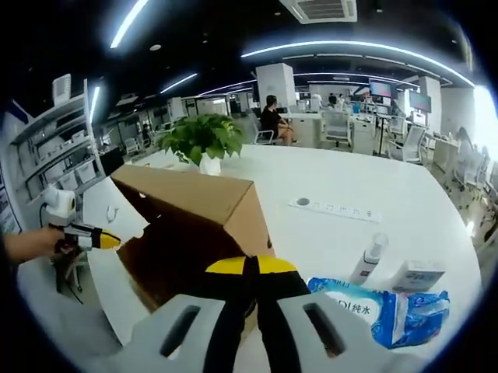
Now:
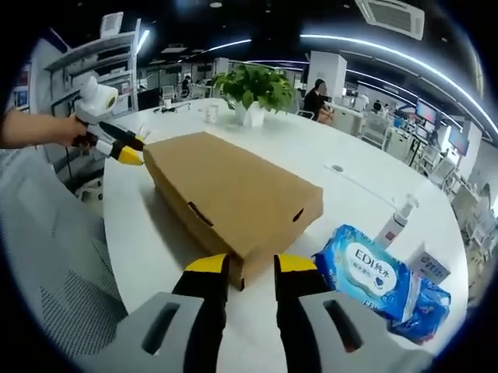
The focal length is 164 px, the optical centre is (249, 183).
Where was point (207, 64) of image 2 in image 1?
[162, 108]
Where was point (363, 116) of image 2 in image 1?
[322, 116]
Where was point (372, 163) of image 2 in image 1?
[339, 175]
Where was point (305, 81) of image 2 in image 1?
[257, 99]
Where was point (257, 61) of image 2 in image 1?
[207, 92]
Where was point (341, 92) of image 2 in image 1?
[294, 98]
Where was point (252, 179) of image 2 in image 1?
hidden
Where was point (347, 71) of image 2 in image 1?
[294, 75]
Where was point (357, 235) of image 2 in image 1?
[329, 284]
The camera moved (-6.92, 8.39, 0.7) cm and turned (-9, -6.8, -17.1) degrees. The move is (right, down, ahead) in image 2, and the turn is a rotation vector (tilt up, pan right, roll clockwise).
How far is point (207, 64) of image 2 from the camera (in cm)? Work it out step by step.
In image 1: (162, 108)
Lens distortion: too large to triangulate
Depth by eye ≈ 525.2 cm
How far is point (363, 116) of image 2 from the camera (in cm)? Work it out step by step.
In image 1: (322, 116)
Lens distortion: too large to triangulate
Depth by eye ≈ 229.6 cm
